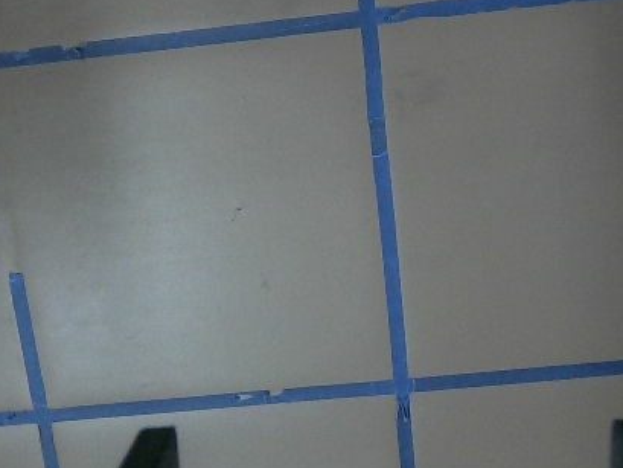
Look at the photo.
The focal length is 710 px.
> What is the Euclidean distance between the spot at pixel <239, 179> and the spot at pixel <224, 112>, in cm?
4.3 cm.
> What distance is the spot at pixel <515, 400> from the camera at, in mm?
475 mm.
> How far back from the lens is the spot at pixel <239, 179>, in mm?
451 mm.
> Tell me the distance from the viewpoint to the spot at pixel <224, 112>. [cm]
44.1 cm.
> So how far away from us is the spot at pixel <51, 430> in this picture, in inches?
19.9 in.
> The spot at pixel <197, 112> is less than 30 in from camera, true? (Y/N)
Y.
